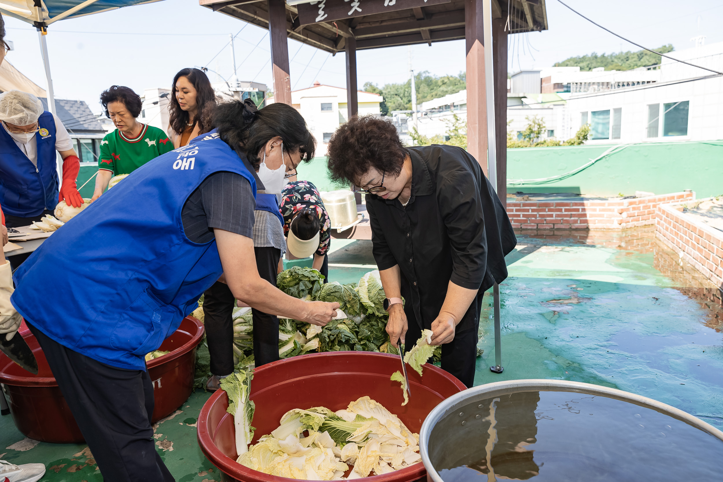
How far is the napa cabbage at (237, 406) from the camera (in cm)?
205.5
